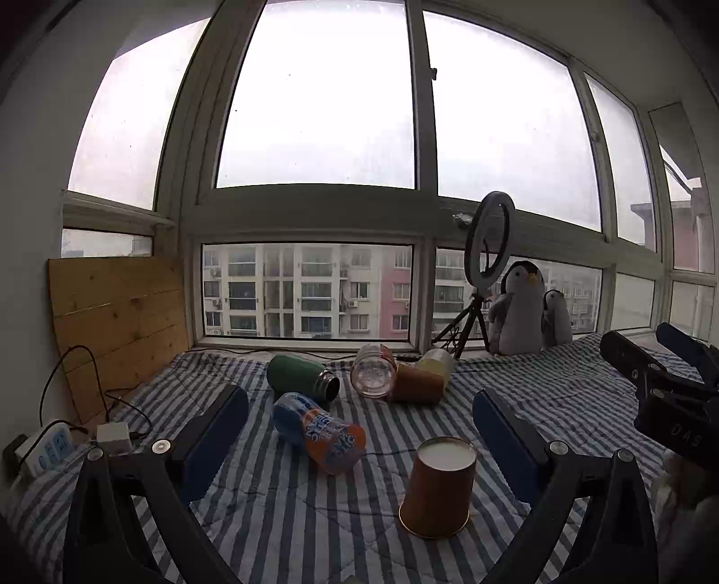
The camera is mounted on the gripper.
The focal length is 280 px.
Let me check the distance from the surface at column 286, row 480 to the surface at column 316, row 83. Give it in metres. 0.98m
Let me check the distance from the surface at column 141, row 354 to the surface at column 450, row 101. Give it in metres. 1.15m
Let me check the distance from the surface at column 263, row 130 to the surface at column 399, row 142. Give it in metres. 0.41m
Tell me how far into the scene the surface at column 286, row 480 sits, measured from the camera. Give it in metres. 0.26m
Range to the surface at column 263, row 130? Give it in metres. 0.67m
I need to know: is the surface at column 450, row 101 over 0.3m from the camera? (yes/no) yes
